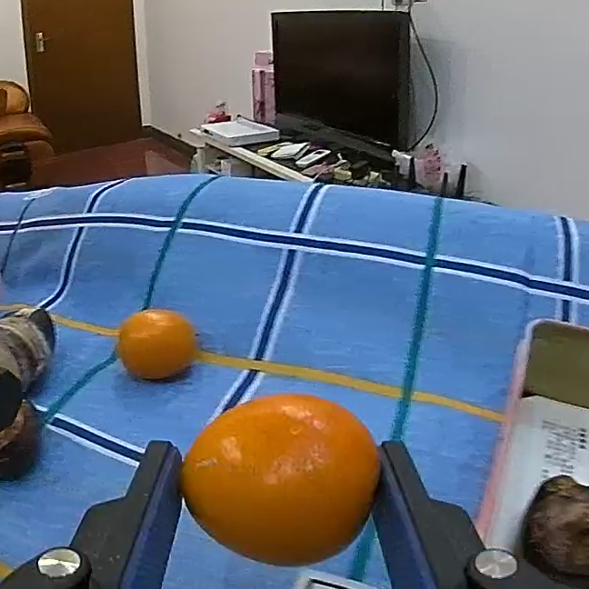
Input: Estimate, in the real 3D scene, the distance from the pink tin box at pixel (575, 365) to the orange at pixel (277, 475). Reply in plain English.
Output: It comes to 7.9 in.
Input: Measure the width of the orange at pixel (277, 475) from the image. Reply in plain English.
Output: I'd estimate 1.4 in.
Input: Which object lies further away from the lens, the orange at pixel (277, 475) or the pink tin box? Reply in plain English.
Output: That's the pink tin box.
